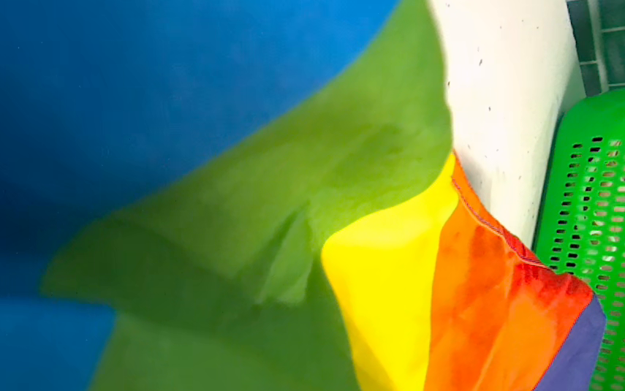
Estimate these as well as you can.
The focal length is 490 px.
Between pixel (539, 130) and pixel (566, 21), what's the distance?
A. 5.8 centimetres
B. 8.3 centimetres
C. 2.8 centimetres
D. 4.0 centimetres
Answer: B
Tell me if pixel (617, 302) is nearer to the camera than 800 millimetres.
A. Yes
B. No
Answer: A
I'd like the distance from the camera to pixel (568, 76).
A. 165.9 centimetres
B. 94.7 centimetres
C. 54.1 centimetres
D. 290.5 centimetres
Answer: C
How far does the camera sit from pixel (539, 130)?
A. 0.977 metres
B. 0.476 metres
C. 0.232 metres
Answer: B
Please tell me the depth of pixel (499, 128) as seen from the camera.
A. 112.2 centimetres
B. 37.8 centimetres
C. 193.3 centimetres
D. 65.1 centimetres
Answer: B
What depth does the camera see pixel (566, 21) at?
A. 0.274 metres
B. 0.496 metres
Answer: B
